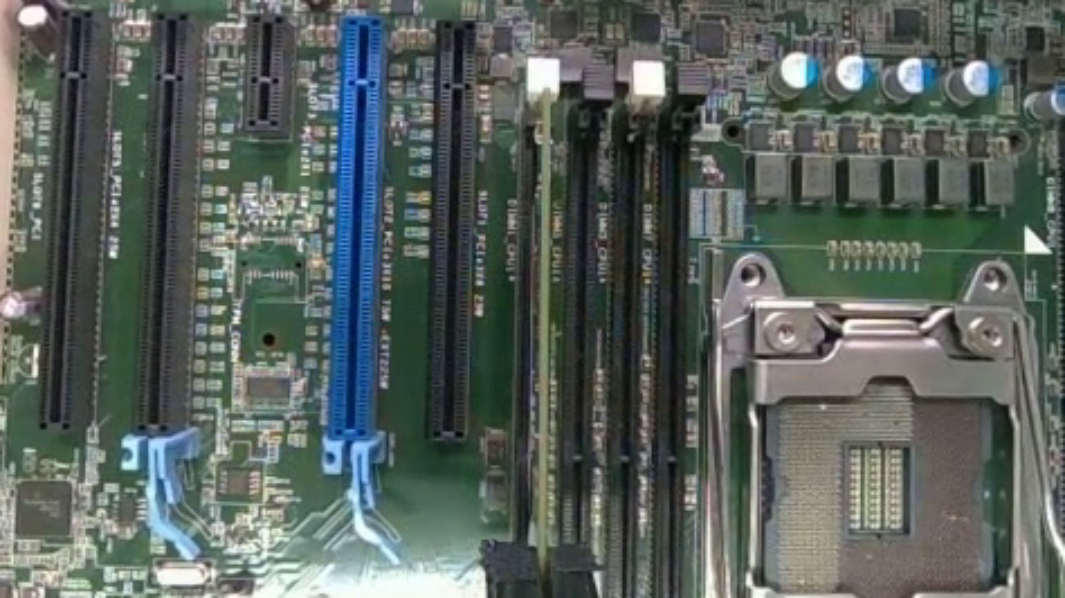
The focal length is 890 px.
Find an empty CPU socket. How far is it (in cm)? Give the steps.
Location: (890, 479)
Opposite edges: (709, 464), (1050, 477)
Span in pixels = sqrt((1050 - 709)**2 + (477 - 464)**2) = 341 px
True span ~ 7.6 cm
Depth = focal length * true span / span in pixels = 890 * 7.6 / 341 = 19.8 cm
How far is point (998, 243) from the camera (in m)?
0.201
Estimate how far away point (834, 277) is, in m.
0.199
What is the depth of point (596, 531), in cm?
19.2
